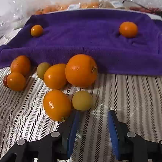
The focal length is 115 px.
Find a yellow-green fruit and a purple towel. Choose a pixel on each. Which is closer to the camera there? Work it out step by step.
Yellow-green fruit: pixel (81, 100), depth ≈ 12.3 cm
Purple towel: pixel (91, 39), depth ≈ 22.1 cm
Depths: 12.3 < 22.1
Closer: yellow-green fruit
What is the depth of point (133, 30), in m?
0.201
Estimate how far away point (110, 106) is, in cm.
13.4
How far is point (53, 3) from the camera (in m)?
0.393
